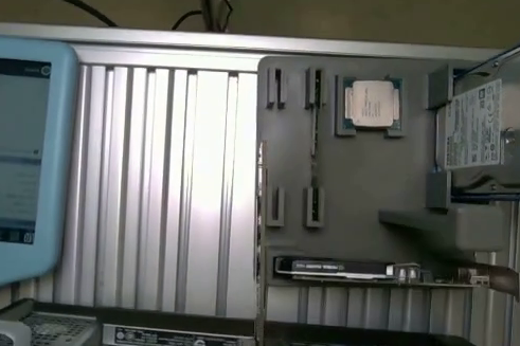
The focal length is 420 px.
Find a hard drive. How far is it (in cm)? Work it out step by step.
Pixel: (500, 124)
Edge pixels: (500, 198), (501, 54)
Size in the image = √((501 − 500)² + (198 − 54)²) = 144 px
Real size ≈ 10.5 cm
Depth = focal length × real size ÷ size in the image = 420 × 10.5 ÷ 144 = 30.6 cm
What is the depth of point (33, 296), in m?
0.400
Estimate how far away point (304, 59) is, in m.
0.392
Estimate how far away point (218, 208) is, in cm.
40.3
